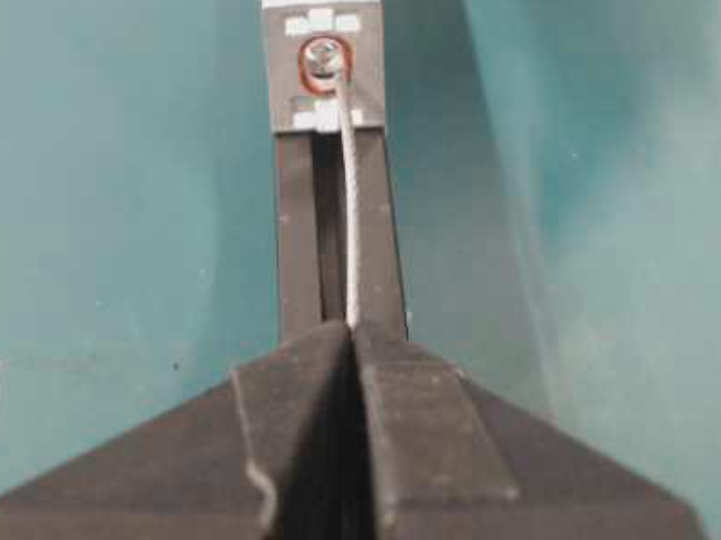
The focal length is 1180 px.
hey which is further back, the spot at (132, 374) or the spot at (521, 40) spot at (521, 40)
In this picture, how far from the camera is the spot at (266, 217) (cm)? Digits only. 23.6
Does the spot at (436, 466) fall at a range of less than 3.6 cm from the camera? No
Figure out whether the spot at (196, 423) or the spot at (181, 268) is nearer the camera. spot at (196, 423)
